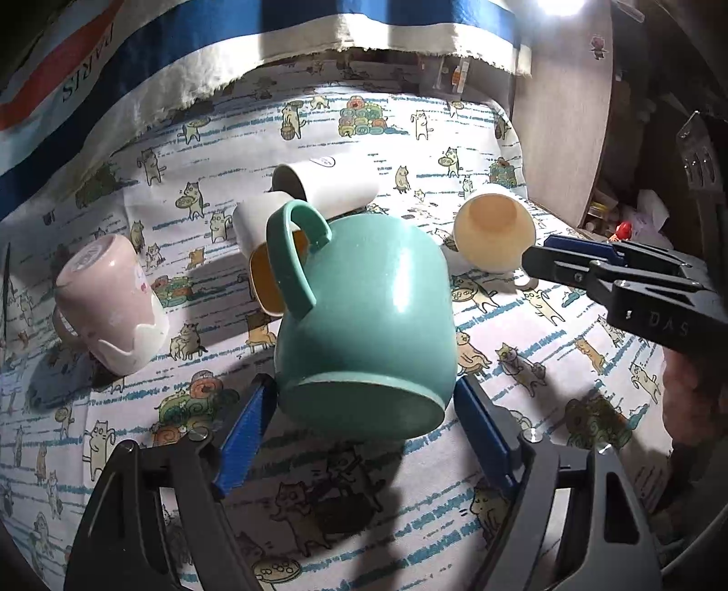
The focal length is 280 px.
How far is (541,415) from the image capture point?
0.147m

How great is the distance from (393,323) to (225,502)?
13.4 centimetres

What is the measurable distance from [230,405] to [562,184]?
0.540 meters

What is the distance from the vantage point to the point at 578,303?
8.92 inches

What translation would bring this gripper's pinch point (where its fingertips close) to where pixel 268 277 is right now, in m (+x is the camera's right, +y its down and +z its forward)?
(-0.067, -0.053, 0.060)

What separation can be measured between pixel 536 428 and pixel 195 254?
1.217 feet

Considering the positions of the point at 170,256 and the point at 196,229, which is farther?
the point at 196,229

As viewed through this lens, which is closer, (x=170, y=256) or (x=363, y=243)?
(x=363, y=243)

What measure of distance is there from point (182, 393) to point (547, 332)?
0.935 feet

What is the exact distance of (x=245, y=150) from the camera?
11.72 inches

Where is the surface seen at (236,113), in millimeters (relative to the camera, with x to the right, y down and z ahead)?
(-160, -242, 267)

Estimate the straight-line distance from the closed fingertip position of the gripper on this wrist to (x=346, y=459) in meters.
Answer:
0.051

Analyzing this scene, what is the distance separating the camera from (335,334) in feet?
0.303

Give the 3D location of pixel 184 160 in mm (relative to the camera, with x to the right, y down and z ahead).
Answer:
(-228, -183, 268)

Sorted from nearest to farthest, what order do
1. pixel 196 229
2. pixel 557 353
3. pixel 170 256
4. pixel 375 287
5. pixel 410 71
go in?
pixel 375 287 < pixel 557 353 < pixel 170 256 < pixel 196 229 < pixel 410 71

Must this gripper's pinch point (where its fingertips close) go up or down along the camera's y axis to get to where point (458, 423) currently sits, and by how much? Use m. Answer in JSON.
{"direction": "down", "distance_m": 0.037}

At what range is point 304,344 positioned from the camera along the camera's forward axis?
0.313 ft

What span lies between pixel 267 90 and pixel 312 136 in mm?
146

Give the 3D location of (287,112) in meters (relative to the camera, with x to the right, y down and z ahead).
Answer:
(-0.097, -0.247, 0.290)

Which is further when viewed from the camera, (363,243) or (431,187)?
(431,187)

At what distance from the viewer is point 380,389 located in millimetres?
87

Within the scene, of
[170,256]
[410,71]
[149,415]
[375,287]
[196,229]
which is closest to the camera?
[375,287]

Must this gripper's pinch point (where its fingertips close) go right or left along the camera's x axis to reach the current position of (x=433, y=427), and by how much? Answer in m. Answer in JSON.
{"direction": "right", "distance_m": 0.031}

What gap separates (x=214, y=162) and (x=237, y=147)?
0.034 meters

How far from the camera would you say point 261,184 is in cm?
32.9

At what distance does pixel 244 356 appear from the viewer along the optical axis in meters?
0.185

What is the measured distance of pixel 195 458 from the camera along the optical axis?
63 millimetres
